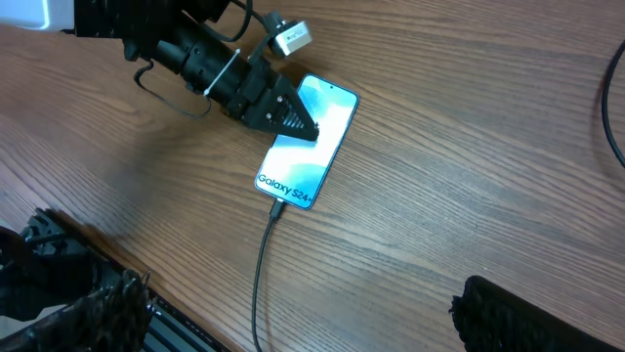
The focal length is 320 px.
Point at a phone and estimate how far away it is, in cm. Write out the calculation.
Pixel: (298, 159)
Endpoints: (281, 198), (333, 83)
Span in the image = √((333 − 281)² + (198 − 83)²) = 126 px
Physical span ≈ 16.3 cm
Depth = focal length × physical span / span in the image = 320 × 16.3 / 126 = 41.4 cm
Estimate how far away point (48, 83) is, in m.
0.572
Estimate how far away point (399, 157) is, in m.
0.380
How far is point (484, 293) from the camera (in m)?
0.083
